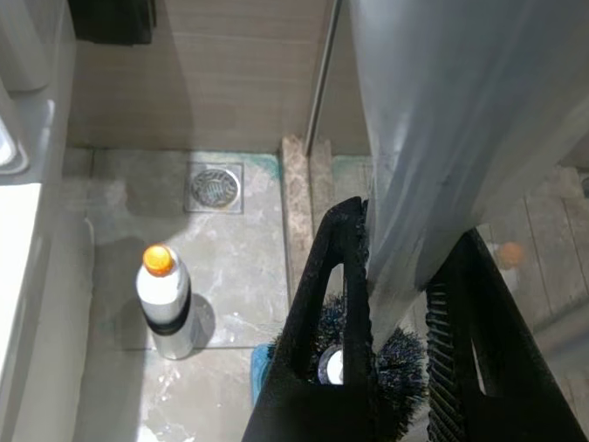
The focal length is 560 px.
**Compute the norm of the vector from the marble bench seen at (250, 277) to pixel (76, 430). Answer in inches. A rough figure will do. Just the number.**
not in this picture

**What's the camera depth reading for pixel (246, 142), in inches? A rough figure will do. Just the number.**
40

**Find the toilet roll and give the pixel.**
not visible

